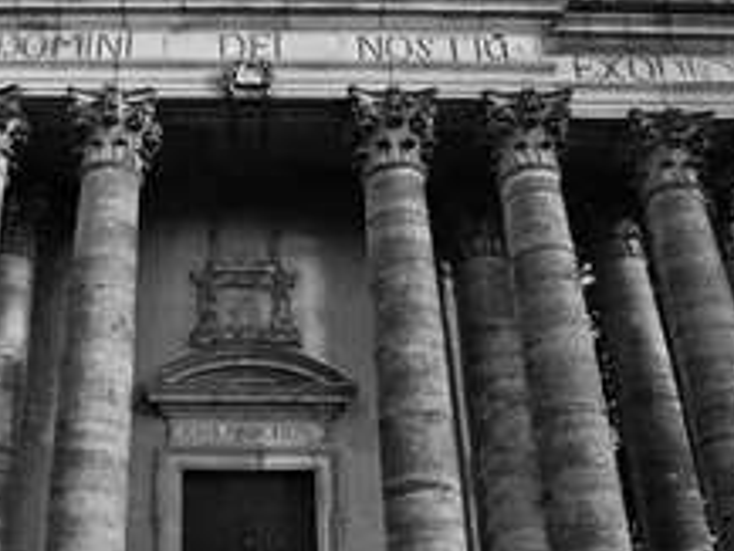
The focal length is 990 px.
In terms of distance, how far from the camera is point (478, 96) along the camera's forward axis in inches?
623

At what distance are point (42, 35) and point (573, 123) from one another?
8.68 metres

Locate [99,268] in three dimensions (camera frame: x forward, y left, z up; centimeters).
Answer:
(1359, 379, 10)

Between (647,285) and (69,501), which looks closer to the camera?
(69,501)

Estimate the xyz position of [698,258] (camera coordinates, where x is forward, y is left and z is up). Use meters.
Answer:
(15.62, -4.82, 0.25)

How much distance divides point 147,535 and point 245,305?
169 inches

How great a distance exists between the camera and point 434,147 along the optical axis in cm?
1584

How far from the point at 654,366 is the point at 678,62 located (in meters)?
5.01

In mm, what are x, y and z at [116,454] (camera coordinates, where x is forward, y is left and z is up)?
(12688, 3310, -2353)

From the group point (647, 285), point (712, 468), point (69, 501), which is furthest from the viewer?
point (647, 285)

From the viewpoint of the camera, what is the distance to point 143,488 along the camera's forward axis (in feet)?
51.2

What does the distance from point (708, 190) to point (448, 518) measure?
28.1ft

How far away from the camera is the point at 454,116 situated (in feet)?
53.1

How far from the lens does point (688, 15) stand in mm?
17082

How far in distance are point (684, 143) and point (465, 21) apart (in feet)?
13.0

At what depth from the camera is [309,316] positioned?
1749cm

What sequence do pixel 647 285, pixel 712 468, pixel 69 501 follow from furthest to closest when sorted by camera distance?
1. pixel 647 285
2. pixel 712 468
3. pixel 69 501

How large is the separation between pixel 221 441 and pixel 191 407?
75cm

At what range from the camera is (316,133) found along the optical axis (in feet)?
53.7

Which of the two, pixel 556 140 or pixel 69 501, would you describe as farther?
pixel 556 140

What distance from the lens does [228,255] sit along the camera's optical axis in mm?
17774

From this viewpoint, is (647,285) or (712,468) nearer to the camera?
(712,468)

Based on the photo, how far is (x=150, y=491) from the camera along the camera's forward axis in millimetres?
15578
